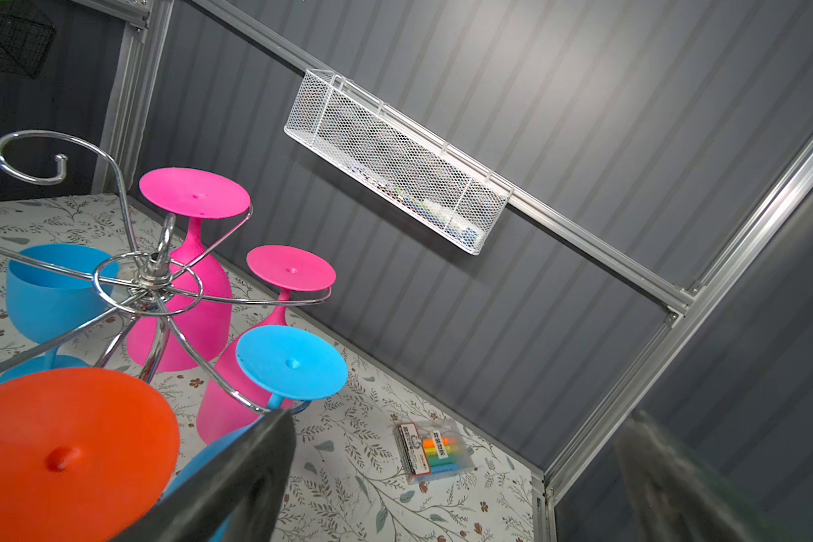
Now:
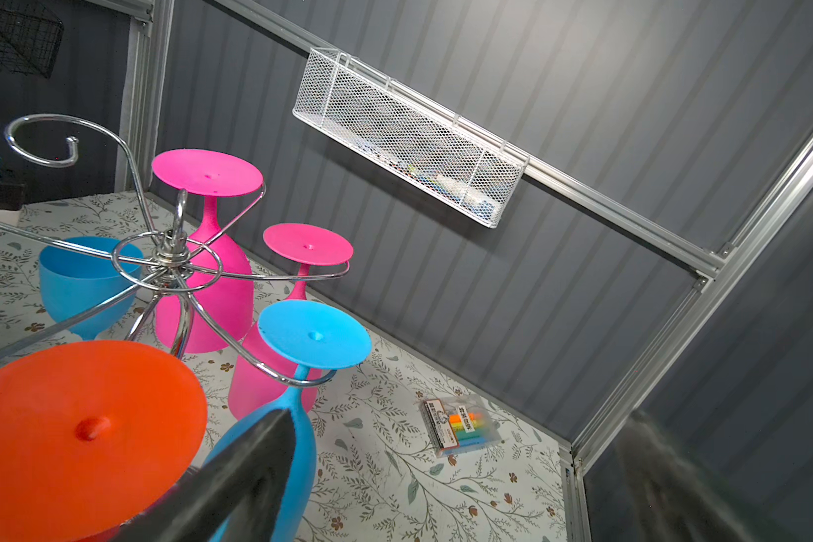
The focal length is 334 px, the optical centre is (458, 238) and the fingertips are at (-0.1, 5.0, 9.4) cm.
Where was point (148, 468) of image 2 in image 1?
[116, 499]
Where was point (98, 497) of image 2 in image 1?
[65, 527]
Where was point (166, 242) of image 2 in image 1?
[150, 264]
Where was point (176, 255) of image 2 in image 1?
[158, 278]
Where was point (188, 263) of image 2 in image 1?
[169, 286]
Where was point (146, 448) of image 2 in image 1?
[115, 479]
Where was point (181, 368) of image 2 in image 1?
[154, 397]
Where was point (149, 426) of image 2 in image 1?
[120, 456]
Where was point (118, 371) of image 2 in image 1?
[92, 400]
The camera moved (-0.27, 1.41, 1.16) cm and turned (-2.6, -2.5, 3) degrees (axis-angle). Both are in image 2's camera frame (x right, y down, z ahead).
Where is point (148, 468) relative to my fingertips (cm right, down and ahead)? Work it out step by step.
Match in image 1: (116, 499)
Lens distortion: small, but non-square pixels can throw off triangulation
Estimated depth ≈ 13.6 cm
Right of the camera ≈ -12.7 cm
Down from the camera ≈ 8.9 cm
Offset = (right, down, depth) - fingertips = (-12.7, 8.9, 13.6) - (-0.1, 5.0, 9.4) = (-12.6, 3.9, 4.2) cm
Between the fingers? no
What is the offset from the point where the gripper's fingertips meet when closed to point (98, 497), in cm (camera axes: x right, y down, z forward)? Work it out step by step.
Match in image 1: (65, 527)
Lens distortion: small, but non-square pixels can throw off triangulation
Estimated depth ≈ 12.2 cm
Right of the camera ≈ -13.2 cm
Down from the camera ≈ 8.9 cm
Offset = (right, down, depth) - fingertips = (-13.2, 8.9, 12.2) - (-0.1, 5.0, 9.4) = (-13.1, 3.9, 2.8) cm
Between the fingers? no
